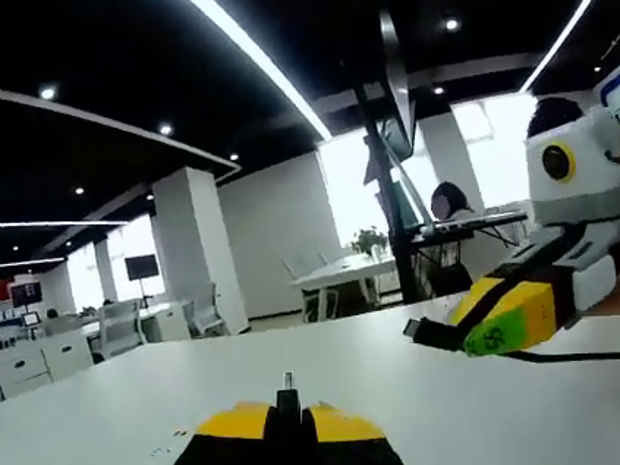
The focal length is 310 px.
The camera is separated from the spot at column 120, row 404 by 0.37 m.
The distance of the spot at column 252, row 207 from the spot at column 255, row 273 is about 1.16 m.
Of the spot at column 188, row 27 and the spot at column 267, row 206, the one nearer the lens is the spot at column 188, row 27.
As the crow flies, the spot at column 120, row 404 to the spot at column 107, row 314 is 1.99 m.
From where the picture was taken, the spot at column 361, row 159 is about 4.90 m away.
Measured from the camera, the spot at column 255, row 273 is 5.32 m away.
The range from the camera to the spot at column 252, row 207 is 5.37 m.
